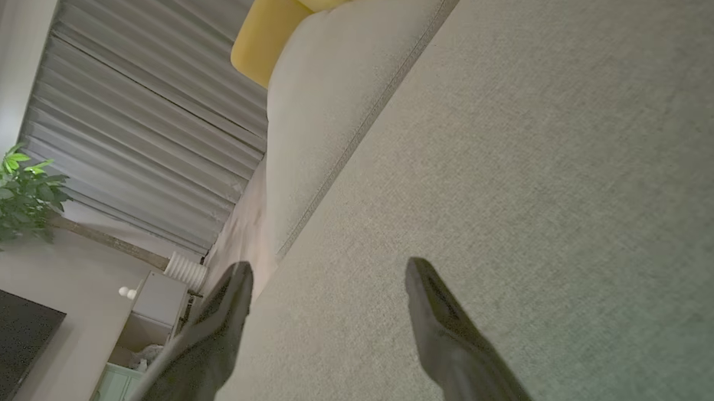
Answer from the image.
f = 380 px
the point at [168, 73] vs the point at [262, 322] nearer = point at [262, 322]
the point at [169, 324] z-depth (cm) = 263
distance camera to the point at [690, 127] (cm) = 15
the point at [711, 373] depth (cm) = 11
the point at [97, 314] depth (cm) = 267
viewer distance to the point at [238, 239] (cm) = 296
3D distance between the point at [238, 239] and the point at [690, 127] (cm) = 303
